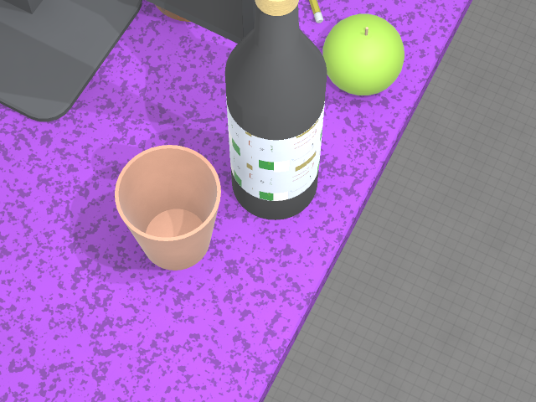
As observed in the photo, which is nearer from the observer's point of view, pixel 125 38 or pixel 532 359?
pixel 125 38

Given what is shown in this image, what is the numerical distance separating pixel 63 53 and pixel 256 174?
0.252 meters

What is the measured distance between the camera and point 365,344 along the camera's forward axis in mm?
1963

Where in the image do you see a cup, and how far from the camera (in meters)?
[169, 204], 1.039 meters

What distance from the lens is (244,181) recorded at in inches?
39.29

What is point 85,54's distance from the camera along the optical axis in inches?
43.47

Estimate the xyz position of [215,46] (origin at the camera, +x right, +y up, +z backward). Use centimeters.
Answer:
(-4.9, 14.4, -112.0)

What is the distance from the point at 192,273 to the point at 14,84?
24.5 cm

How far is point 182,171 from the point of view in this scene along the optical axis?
3.261 ft

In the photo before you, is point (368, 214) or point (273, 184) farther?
point (368, 214)

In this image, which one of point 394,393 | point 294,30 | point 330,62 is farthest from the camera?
point 394,393

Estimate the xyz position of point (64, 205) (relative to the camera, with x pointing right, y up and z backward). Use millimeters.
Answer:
(-179, -4, -1051)

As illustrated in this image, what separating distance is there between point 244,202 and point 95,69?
19.4 cm

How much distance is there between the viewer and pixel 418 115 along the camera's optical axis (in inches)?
84.28

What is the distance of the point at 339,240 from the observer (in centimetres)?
103.8

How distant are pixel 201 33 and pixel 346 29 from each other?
0.151 metres

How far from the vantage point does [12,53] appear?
3.625 feet

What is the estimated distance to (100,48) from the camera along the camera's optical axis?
43.58 inches
